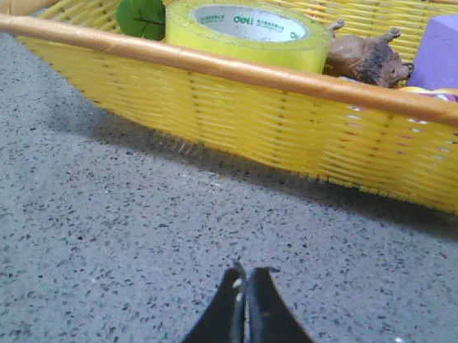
### Which is closest to the pincers, the tape at (262, 33) or the basket at (433, 153)?
basket

